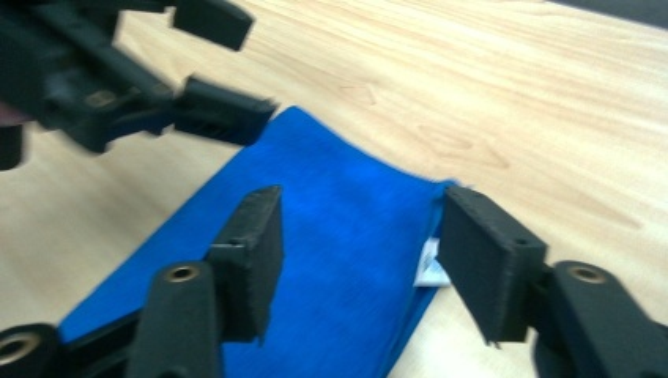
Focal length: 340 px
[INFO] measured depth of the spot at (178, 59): 300 mm.
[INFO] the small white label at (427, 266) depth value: 172 mm.
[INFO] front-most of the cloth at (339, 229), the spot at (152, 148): The cloth at (339, 229).
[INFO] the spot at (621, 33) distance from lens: 265 mm.
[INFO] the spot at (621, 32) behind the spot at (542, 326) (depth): 200 mm.
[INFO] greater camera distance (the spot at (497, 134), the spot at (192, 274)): The spot at (497, 134).
